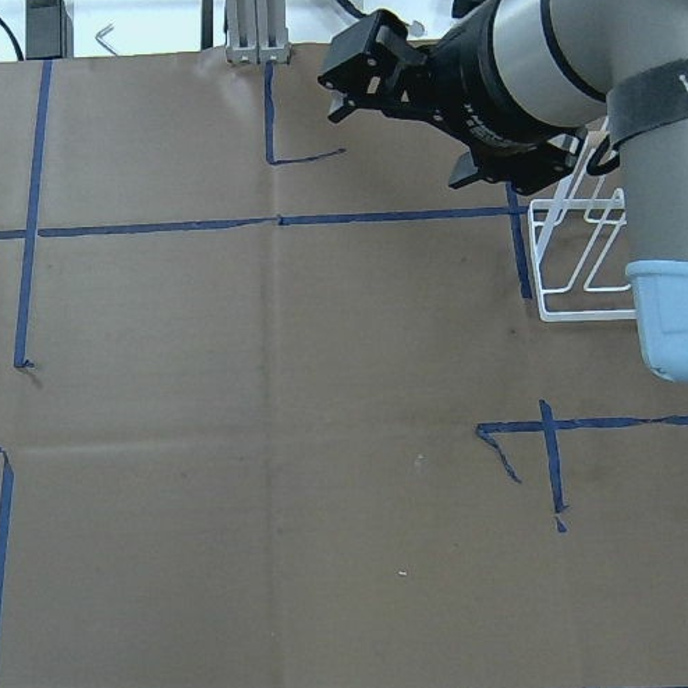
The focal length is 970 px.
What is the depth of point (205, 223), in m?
0.99
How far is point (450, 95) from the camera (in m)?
0.49
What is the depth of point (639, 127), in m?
0.36
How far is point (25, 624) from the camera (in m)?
0.83
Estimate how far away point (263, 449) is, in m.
0.88
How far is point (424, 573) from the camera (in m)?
0.83
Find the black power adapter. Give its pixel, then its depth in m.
(49, 27), 1.197 m
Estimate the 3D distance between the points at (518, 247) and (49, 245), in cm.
46.8
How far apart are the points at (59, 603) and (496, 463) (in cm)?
40.1
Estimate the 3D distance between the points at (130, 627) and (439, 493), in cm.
29.2
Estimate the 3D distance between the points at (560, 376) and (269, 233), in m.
0.32
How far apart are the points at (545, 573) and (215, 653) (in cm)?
28.6
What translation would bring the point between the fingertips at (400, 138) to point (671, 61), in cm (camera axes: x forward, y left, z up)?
-27.5, -5.6, -6.1
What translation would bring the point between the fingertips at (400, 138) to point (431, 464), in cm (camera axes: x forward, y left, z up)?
24.0, -6.3, -21.2
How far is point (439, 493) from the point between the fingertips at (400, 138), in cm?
33.9
